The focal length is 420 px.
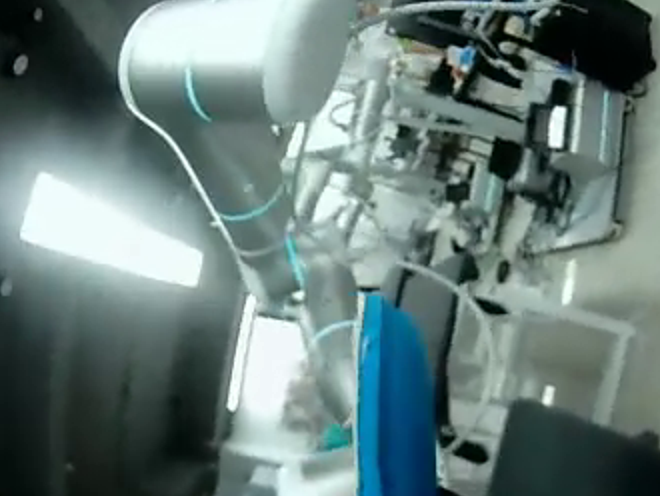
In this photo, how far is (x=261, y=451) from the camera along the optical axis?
6225 mm

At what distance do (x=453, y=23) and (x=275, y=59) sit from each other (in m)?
2.00

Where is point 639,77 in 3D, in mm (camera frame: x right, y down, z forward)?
(1365, -923, 1506)

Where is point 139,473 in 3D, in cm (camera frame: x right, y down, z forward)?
(-257.1, 261.2, 442.1)

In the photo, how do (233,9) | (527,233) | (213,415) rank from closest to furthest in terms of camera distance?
(233,9)
(527,233)
(213,415)

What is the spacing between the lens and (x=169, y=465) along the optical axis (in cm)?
523.5

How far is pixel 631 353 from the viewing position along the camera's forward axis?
48.13 inches

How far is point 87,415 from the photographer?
131.89 inches

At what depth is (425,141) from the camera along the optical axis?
11.544ft

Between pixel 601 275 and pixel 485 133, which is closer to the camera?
pixel 601 275

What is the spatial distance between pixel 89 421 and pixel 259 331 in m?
3.34

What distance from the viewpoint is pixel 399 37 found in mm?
2108

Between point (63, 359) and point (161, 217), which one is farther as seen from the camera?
point (161, 217)

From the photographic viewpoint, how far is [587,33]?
1.47 meters

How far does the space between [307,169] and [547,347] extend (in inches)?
58.27

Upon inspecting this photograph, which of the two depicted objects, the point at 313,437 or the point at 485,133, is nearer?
the point at 485,133

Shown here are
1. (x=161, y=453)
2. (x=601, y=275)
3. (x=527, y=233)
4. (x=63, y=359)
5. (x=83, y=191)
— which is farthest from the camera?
(x=161, y=453)

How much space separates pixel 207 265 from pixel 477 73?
4934mm

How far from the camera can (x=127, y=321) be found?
4.07 metres

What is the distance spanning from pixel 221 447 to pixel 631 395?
638.0cm

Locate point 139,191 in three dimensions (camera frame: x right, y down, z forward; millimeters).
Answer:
(-1785, -603, 3655)

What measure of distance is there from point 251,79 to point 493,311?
3.933 feet

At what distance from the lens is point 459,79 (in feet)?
7.36
